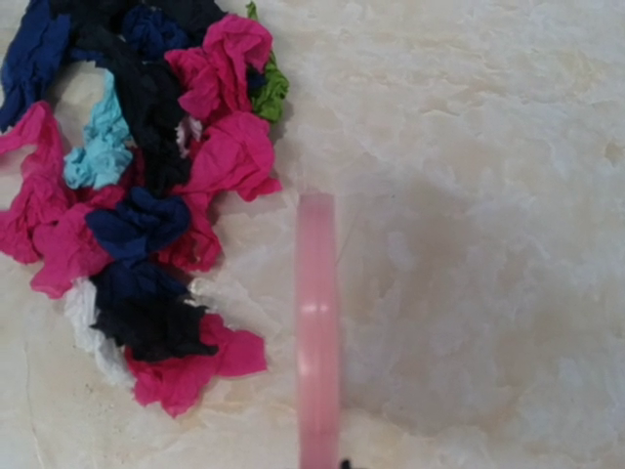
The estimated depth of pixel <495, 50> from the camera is 35.0 cm.
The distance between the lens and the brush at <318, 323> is 11.0 cm.
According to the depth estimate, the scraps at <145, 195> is 24.8 cm from the camera.
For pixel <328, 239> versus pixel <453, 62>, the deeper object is pixel <453, 62>.
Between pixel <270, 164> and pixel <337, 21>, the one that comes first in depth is pixel <270, 164>.
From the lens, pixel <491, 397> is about 26.7 cm away.
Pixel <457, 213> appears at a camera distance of 30.2 cm.
